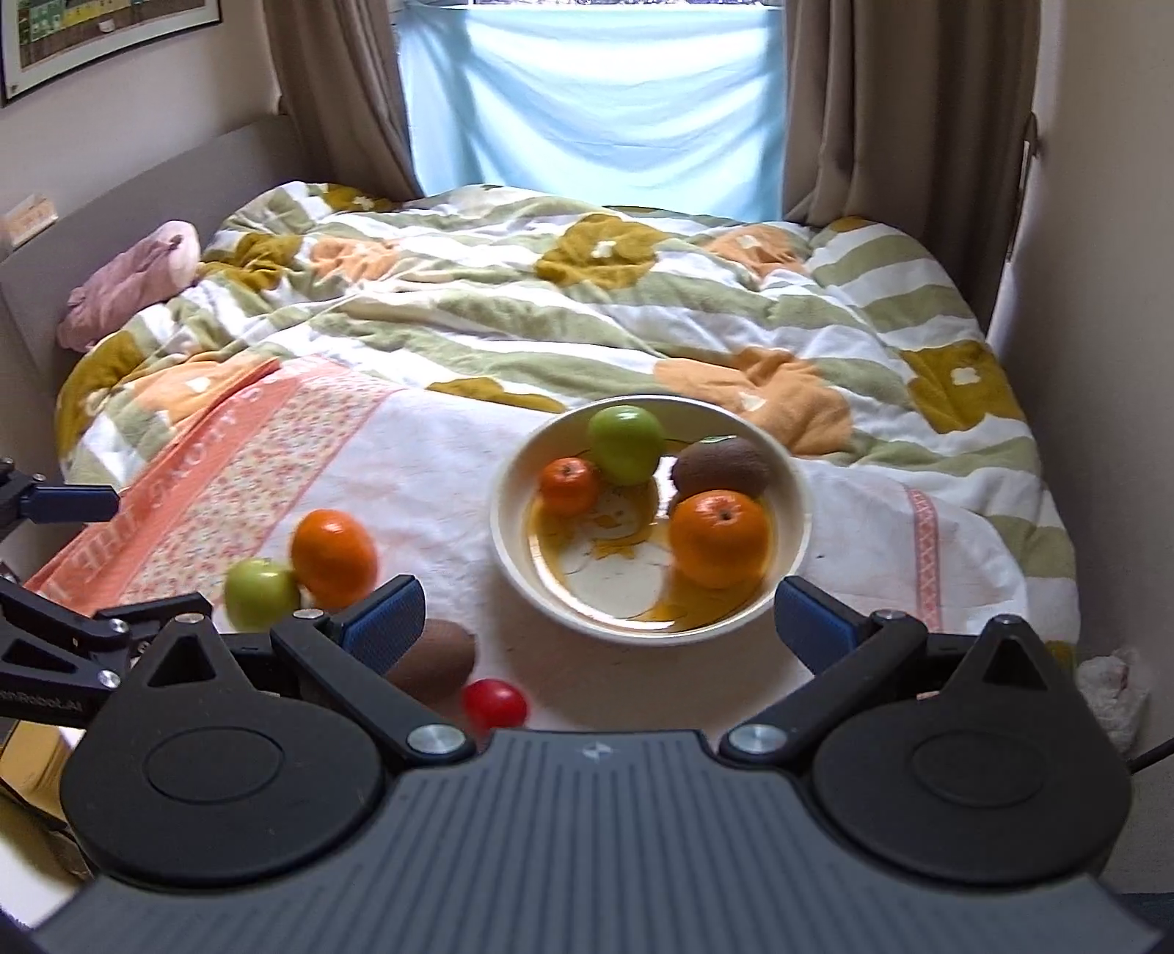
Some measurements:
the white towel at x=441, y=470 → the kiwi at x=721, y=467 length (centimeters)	21
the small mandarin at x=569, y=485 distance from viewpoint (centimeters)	34
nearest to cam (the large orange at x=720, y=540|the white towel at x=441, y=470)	large orange
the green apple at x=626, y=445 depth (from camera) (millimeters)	353
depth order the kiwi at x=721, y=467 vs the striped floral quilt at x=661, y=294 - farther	striped floral quilt
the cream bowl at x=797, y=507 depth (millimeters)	328
